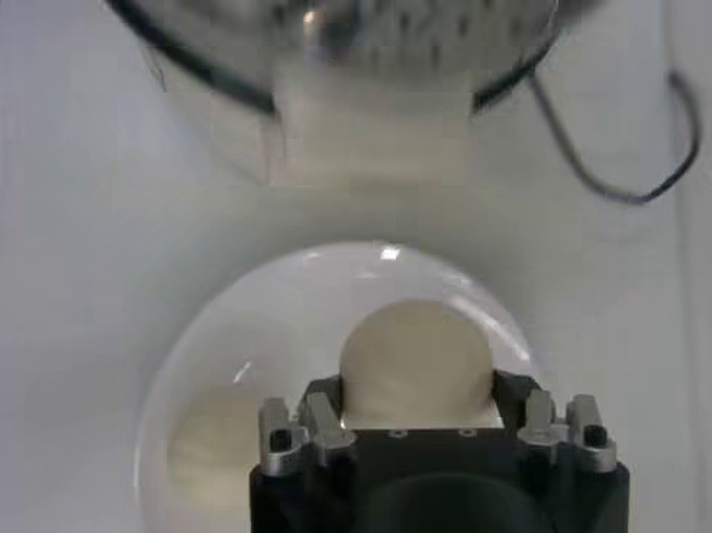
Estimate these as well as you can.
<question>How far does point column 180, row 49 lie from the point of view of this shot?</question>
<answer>Depth: 22.2 cm.</answer>
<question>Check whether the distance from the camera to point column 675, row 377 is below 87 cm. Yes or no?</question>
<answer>yes</answer>
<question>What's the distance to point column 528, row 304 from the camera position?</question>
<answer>Depth: 41.2 cm.</answer>
